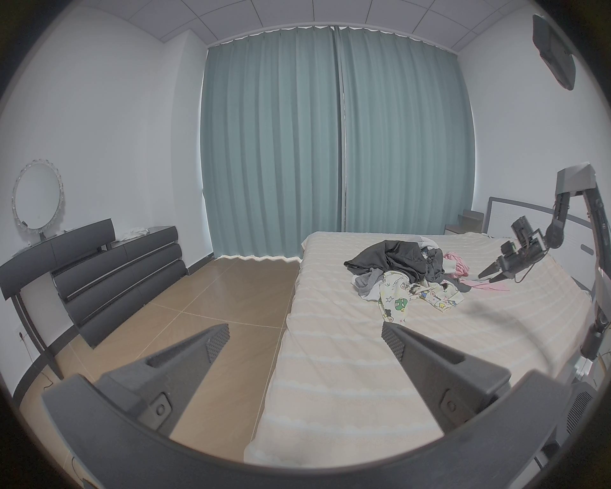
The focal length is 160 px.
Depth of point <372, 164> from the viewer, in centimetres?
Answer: That's 148.3 centimetres.
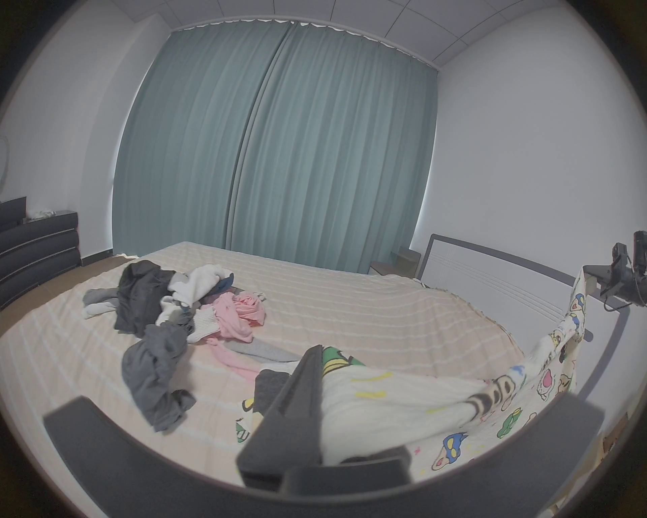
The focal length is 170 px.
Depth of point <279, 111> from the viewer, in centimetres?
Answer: That's 118.0 centimetres.
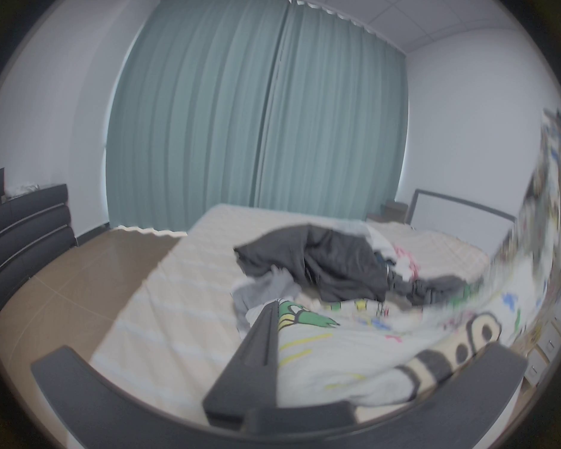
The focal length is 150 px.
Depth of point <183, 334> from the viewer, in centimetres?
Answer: That's 18.3 centimetres.
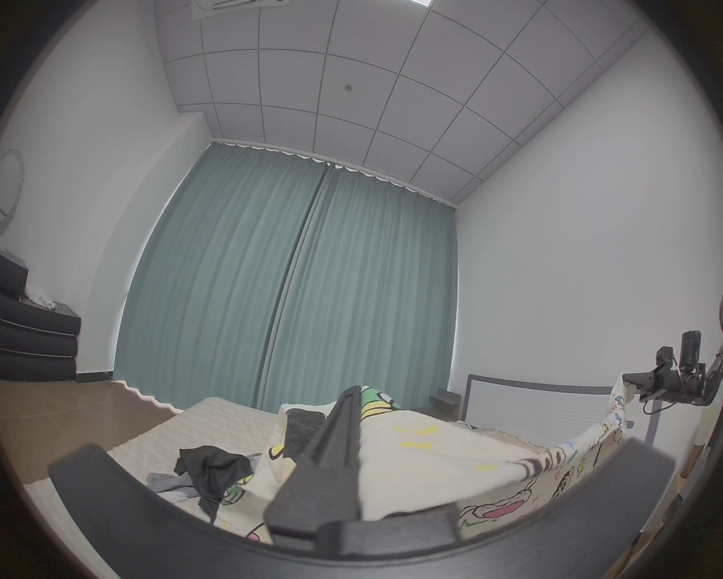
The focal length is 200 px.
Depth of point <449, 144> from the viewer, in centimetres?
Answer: That's 155.8 centimetres.
